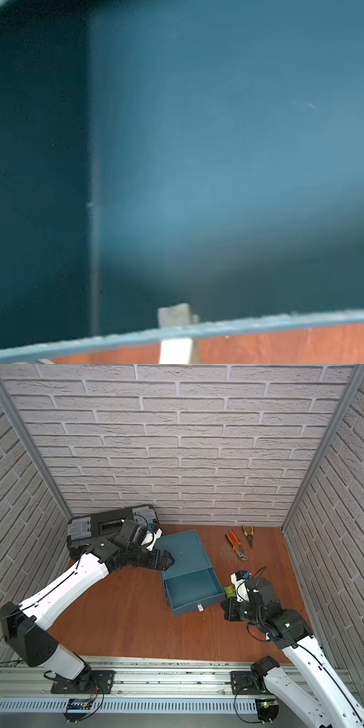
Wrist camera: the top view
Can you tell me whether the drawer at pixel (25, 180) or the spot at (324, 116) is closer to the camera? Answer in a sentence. Of the two, the drawer at pixel (25, 180) and the spot at (324, 116), the one nearest the camera is the spot at (324, 116).
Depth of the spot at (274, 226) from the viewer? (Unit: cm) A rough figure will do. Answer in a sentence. The distance from the camera to the spot at (274, 226) is 17 cm.
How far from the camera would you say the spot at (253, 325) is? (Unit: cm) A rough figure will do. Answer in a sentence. The spot at (253, 325) lies at roughly 11 cm from the camera.
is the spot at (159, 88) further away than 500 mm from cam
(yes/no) no
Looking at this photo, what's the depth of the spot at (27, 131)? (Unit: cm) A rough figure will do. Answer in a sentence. The camera is separated from the spot at (27, 131) by 24 cm.
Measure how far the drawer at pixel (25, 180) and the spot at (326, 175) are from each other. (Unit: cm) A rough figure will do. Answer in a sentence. The spot at (326, 175) lies at a distance from the drawer at pixel (25, 180) of about 13 cm.
